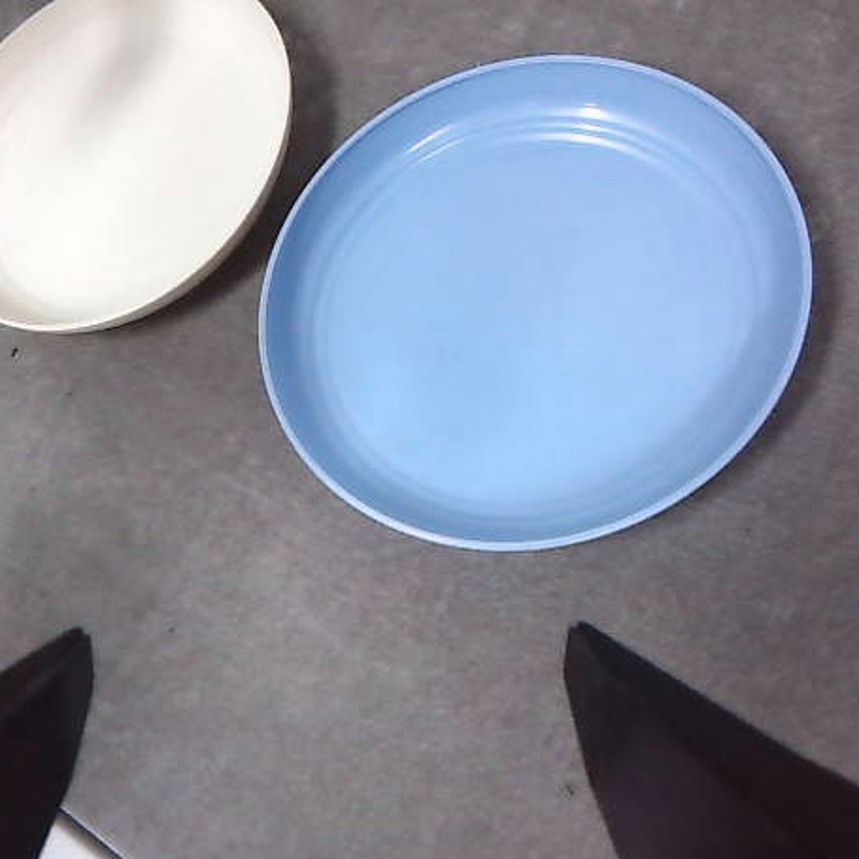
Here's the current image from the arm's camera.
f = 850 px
How wide is the blue plate at (537, 287), so I know how far to open the claw? (Unit: centimetres) Don't use digits. -> twenty centimetres
Let me check the distance from the blue plate at (537, 287) to the white plate at (110, 150). (Unit: centimetres) Don't use digits. -> twenty-three centimetres
Work out whether the white plate at (110, 150) or the blue plate at (537, 287) is the more distant one. -> the white plate
